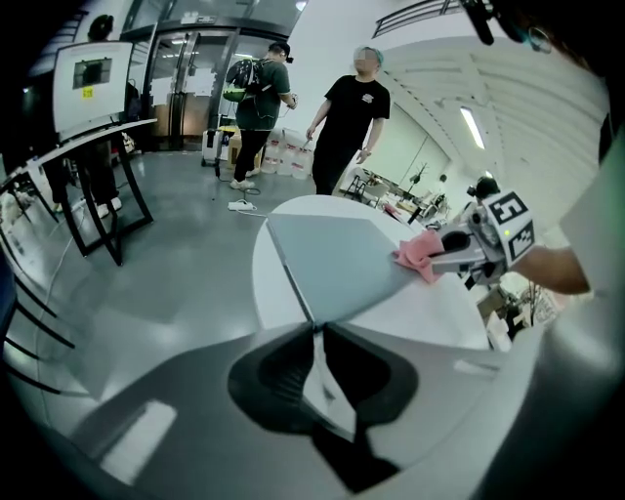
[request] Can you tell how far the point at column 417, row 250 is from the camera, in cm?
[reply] 20 cm
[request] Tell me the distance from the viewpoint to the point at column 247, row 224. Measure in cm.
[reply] 125 cm
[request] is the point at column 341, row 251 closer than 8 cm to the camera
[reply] no
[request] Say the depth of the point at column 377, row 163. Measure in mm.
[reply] 3628 mm
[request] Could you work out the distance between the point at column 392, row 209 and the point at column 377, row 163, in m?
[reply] 3.20 m
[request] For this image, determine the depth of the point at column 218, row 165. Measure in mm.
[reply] 1982 mm
